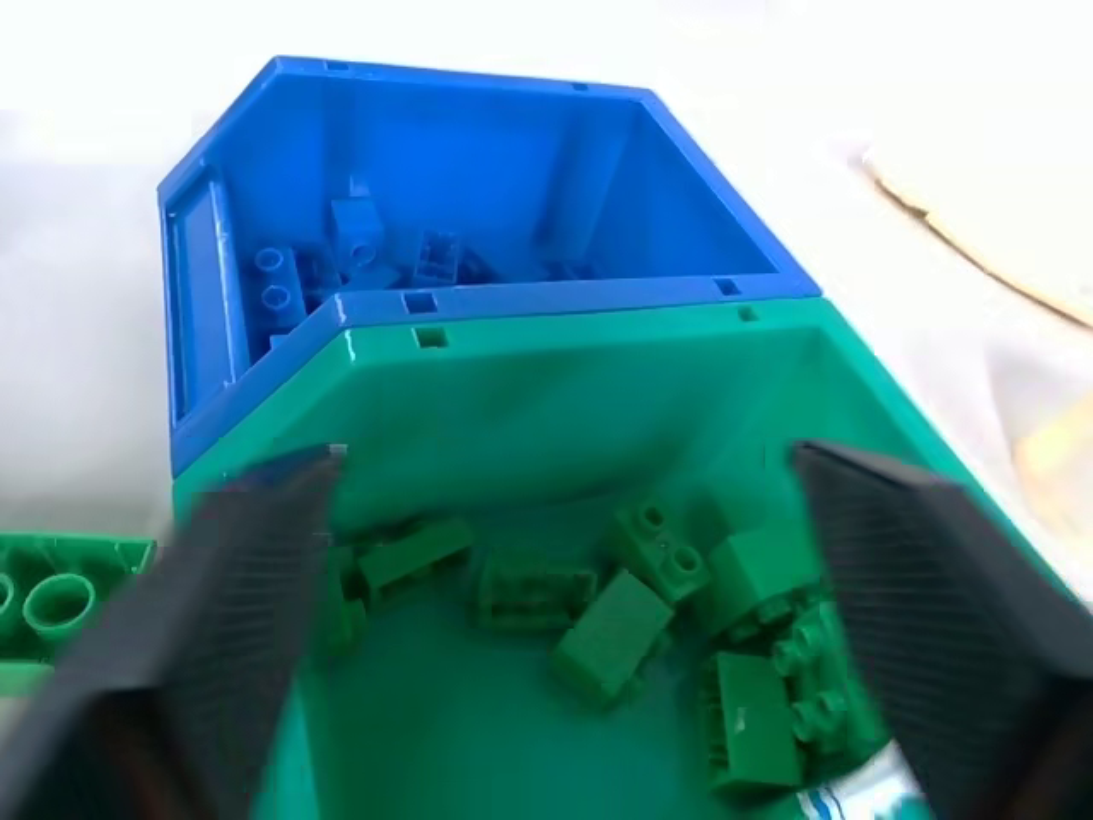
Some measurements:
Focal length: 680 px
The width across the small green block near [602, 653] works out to 2.0 cm.
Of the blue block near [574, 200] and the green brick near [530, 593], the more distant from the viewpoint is the blue block.
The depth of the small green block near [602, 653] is 17.3 cm.
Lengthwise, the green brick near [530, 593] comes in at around 3.2 cm.
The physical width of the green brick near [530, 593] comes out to 2.0 cm.
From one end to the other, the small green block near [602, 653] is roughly 3.3 cm.
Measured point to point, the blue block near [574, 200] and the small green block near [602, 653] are 17.6 cm apart.
